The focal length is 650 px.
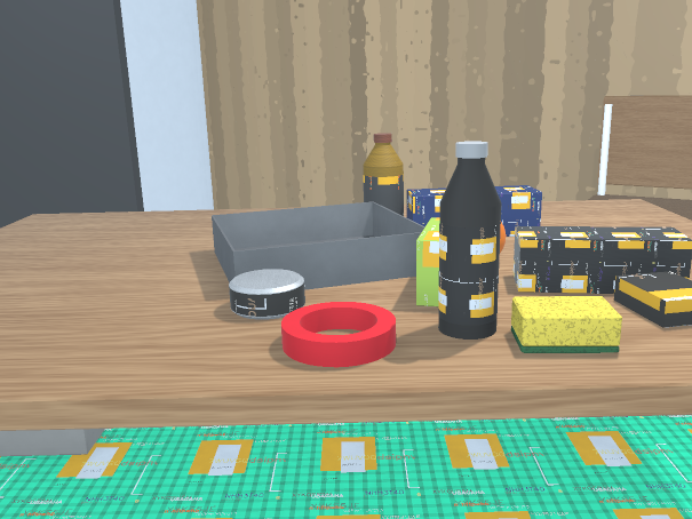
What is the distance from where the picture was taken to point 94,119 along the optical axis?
2.179m

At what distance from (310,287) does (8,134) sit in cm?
181.1

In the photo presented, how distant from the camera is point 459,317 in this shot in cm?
64.1

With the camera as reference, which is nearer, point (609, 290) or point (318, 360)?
point (318, 360)

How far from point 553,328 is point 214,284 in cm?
43.8

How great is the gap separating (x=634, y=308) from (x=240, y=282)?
0.431 metres

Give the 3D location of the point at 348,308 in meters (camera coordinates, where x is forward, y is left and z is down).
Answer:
(0.674, -0.002, 0.050)

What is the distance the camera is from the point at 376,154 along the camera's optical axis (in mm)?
1058

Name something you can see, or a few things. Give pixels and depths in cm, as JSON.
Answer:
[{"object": "bottle", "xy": [384, 175], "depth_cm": 105.3}, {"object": "sponge", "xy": [565, 325], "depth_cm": 59.8}, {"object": "bin", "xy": [319, 257], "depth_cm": 80.6}]

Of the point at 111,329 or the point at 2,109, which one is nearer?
the point at 111,329

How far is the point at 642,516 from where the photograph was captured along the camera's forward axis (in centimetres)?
142.7

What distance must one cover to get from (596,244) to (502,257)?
0.190 m

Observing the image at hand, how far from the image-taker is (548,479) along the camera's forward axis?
61.69 inches

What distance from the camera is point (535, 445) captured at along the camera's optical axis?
171.4 centimetres

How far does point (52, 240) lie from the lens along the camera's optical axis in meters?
1.110

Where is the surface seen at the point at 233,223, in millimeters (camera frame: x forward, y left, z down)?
(998, 171, -55)

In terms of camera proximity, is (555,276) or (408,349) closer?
(408,349)

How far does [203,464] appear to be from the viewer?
1.673 metres
